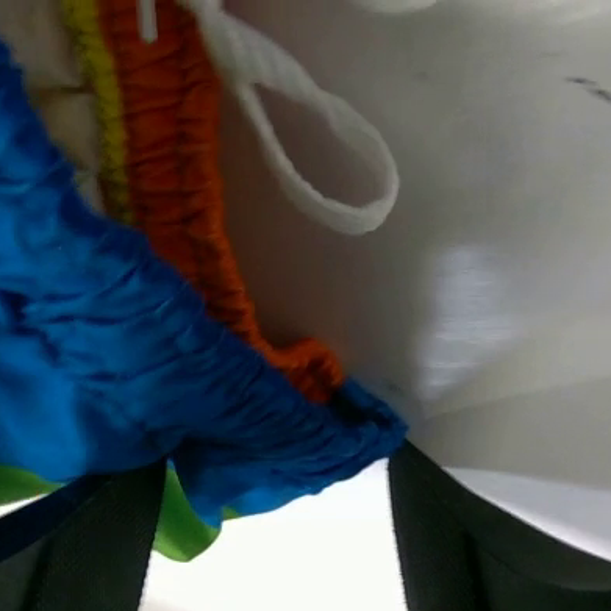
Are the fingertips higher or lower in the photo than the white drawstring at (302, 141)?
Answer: lower
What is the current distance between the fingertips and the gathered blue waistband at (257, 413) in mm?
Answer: 45 mm
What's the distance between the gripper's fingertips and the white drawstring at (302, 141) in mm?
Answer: 74 mm
